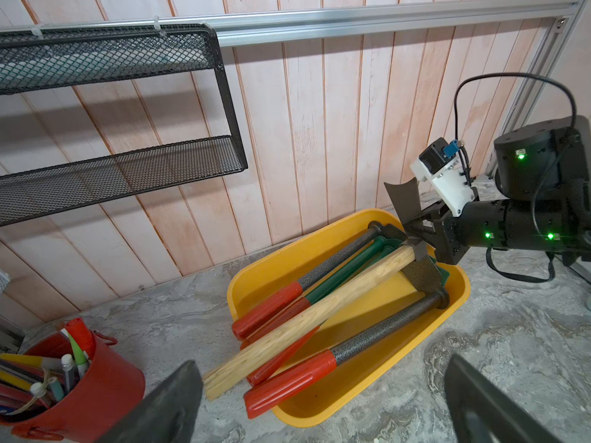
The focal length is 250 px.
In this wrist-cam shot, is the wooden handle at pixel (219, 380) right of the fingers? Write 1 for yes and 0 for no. 0
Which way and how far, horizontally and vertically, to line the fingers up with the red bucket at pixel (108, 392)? 261 millimeters to the left / 217 millimeters down
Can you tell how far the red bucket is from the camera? Around 302 millimeters
